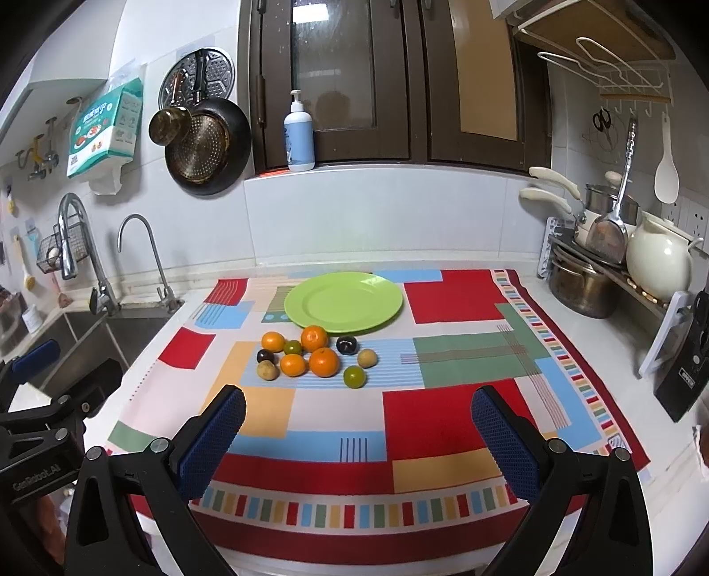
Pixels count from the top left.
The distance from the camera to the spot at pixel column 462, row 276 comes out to 59.2 centimetres.
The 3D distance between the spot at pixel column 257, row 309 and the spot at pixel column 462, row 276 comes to 45.2 centimetres.
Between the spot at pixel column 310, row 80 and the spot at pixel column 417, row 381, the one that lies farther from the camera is the spot at pixel column 310, row 80.
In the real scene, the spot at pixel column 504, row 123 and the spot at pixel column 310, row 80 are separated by 48.4 centimetres, point to point.
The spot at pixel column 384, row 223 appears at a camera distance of 58.7 centimetres.
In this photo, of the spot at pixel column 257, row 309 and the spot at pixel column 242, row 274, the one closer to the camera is the spot at pixel column 257, row 309.
